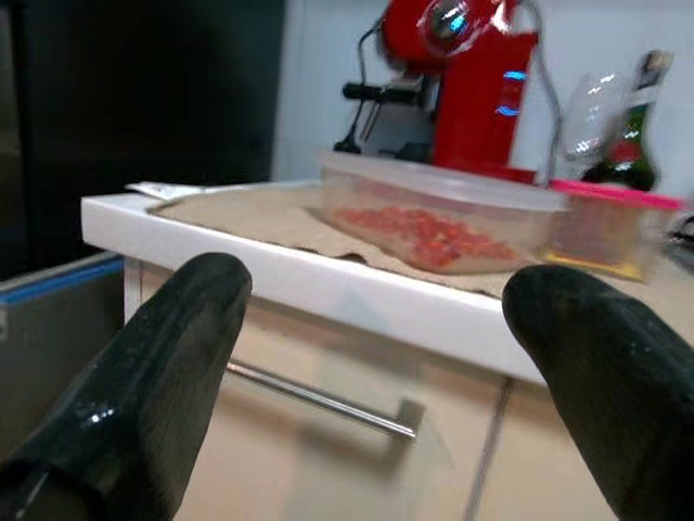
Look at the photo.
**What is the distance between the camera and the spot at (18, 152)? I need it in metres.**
It's roughly 0.400 metres from the lens.

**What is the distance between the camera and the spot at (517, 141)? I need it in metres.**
It's roughly 0.687 metres from the lens.

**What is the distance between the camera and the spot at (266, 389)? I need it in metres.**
It's roughly 0.300 metres from the lens.

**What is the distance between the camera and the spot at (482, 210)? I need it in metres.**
It's roughly 0.246 metres from the lens.

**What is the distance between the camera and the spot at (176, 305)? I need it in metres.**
It's roughly 0.070 metres from the lens.

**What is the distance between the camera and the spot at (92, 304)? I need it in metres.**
It's roughly 0.379 metres from the lens.

